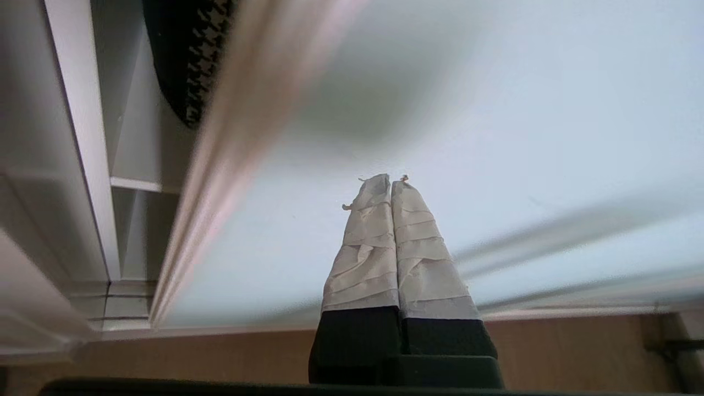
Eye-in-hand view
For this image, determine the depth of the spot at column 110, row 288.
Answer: The spot at column 110, row 288 sits 0.708 m from the camera.
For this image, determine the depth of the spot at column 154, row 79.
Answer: The spot at column 154, row 79 sits 0.398 m from the camera.
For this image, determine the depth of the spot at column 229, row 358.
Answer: The spot at column 229, row 358 sits 0.821 m from the camera.
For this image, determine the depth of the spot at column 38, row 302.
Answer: The spot at column 38, row 302 sits 0.378 m from the camera.
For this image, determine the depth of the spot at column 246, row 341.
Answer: The spot at column 246, row 341 sits 0.858 m from the camera.
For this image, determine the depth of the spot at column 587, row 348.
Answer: The spot at column 587, row 348 sits 1.502 m from the camera.
